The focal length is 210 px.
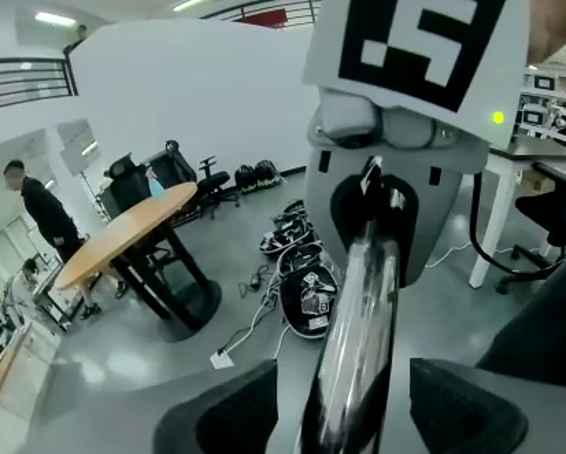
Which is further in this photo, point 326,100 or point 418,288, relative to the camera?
point 418,288

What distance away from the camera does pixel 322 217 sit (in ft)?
0.516

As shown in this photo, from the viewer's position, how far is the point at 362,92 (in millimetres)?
103

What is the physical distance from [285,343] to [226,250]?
128.1cm

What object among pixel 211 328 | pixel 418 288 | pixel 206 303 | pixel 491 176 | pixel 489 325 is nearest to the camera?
pixel 489 325

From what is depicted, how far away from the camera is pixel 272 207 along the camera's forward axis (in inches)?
104.89

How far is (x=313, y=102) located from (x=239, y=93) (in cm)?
115.4

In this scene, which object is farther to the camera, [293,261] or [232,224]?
[232,224]

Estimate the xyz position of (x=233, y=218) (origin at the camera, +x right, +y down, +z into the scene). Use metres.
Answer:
(-0.630, -0.109, 2.756)

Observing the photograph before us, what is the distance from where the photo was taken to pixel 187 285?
5.818 feet

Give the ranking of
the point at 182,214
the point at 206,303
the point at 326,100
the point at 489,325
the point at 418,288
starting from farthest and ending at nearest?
the point at 182,214, the point at 206,303, the point at 418,288, the point at 489,325, the point at 326,100

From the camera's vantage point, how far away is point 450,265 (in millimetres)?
1014

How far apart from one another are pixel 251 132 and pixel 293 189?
4.024 ft

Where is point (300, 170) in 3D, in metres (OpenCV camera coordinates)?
(0.290, -0.995, 3.696)

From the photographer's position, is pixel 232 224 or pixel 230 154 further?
pixel 230 154

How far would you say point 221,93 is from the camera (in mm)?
3050

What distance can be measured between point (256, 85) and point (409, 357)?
12.343 ft

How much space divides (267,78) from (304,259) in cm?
300.7

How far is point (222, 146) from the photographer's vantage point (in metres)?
3.366

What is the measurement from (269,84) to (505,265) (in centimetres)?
369.4

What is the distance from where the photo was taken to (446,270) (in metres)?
0.997

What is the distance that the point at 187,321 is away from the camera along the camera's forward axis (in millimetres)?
1267

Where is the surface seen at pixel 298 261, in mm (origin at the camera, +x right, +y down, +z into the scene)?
(100, 237, 1442)
